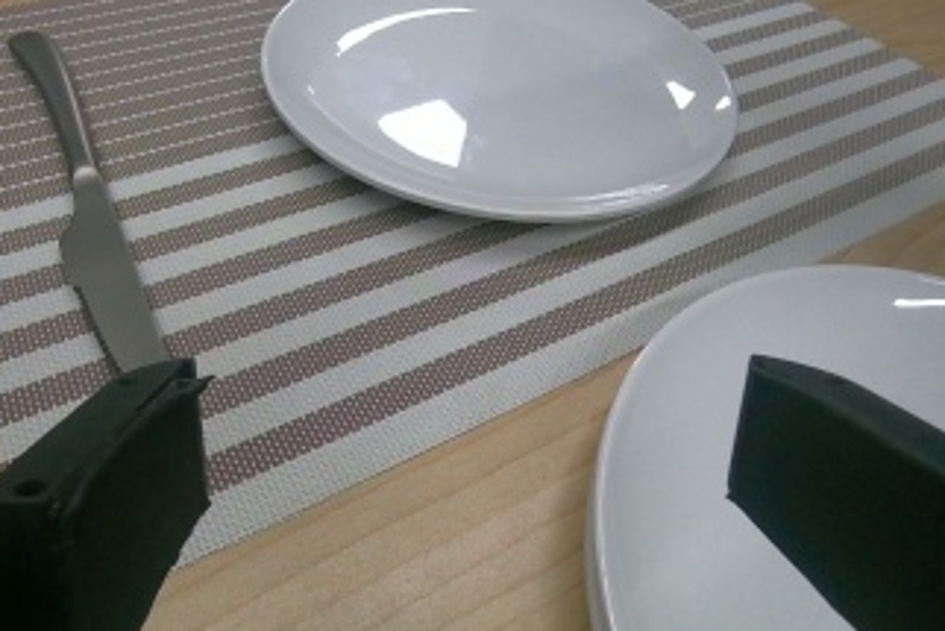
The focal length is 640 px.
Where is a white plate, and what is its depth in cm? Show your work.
Position in the image: (509, 110)
Endpoints: (277, 110), (735, 110)
Apparent span = 735 - 277 = 458 px
True span ≈ 18.7 cm
Depth = focal length · true span / apparent span = 640 · 18.7 / 458 = 26.1 cm
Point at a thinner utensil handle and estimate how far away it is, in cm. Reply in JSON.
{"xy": [39, 54], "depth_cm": 27.0}
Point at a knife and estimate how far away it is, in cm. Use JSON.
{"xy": [98, 268], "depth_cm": 20.4}
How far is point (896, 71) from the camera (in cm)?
32.6
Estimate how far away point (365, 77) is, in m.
0.278
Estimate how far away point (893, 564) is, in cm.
7.0
